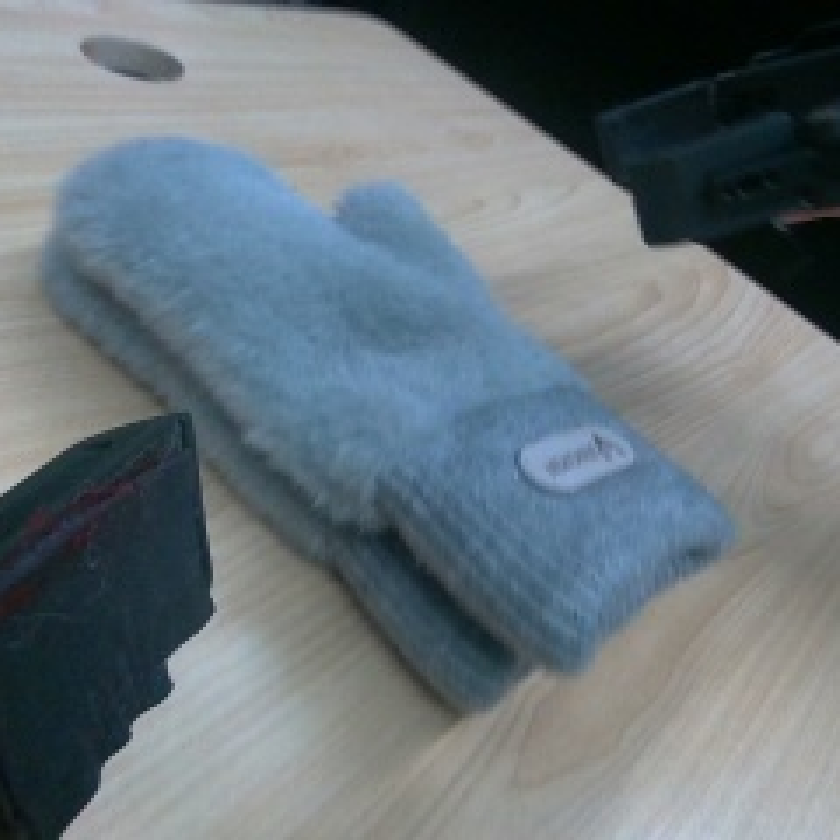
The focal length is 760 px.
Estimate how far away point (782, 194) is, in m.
0.182
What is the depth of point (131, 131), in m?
0.354
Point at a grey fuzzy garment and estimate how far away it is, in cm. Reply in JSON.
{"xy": [418, 446], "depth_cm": 20.0}
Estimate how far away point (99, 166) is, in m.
0.239
